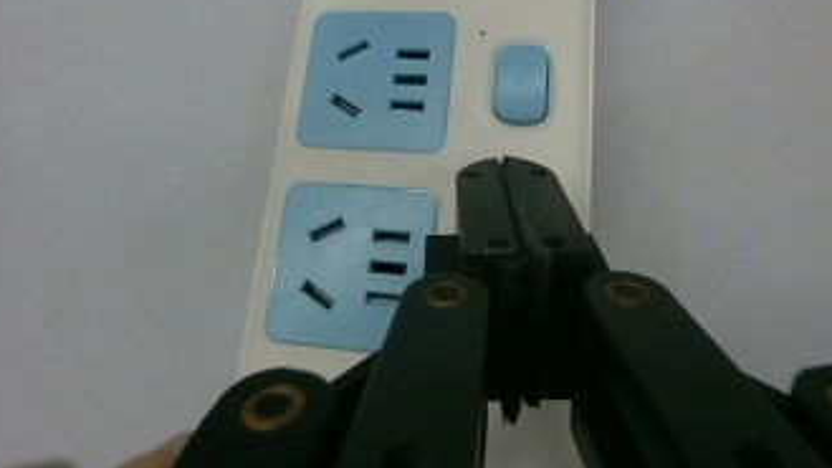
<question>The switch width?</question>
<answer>11 millimetres.</answer>
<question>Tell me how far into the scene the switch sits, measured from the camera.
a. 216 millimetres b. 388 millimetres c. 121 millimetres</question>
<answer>c</answer>
